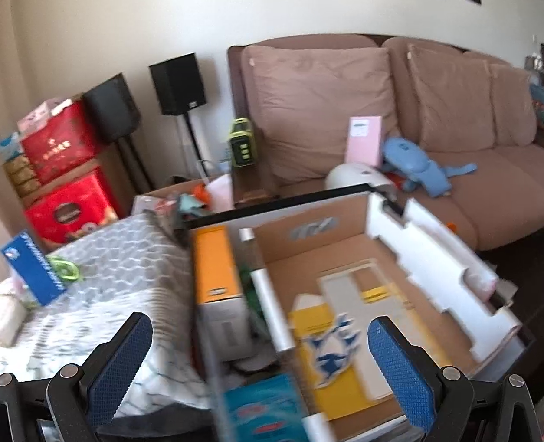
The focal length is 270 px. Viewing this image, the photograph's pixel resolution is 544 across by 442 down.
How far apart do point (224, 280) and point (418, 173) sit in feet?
2.343

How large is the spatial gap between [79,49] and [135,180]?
2.335ft

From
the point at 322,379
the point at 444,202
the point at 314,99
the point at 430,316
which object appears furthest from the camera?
the point at 314,99

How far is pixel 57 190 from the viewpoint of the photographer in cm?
67.1

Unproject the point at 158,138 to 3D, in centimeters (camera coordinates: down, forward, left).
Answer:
(-38.5, 110.4, 51.1)

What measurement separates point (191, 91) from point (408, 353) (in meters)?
1.039

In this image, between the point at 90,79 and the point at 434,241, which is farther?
the point at 90,79

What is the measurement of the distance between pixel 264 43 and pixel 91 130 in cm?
70.4

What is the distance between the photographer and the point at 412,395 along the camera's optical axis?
0.206 feet

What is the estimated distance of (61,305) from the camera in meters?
0.333

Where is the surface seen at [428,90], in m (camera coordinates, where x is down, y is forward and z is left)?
(-0.573, 0.912, -0.679)

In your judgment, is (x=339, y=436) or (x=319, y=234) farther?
(x=319, y=234)

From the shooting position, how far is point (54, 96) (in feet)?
2.745

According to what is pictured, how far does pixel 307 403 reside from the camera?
0.477 ft

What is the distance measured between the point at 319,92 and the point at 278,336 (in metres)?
0.865

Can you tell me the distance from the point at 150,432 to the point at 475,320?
36.9cm

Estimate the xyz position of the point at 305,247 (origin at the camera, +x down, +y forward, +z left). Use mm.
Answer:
(34, 349, -44)

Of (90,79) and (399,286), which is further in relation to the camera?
(90,79)

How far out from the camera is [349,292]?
0.914 feet

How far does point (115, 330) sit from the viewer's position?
0.939ft

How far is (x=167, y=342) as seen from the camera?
278mm

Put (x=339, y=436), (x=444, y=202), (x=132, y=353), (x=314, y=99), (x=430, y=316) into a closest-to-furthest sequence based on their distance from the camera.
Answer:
(x=132, y=353), (x=339, y=436), (x=430, y=316), (x=444, y=202), (x=314, y=99)

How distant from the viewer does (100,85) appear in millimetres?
687
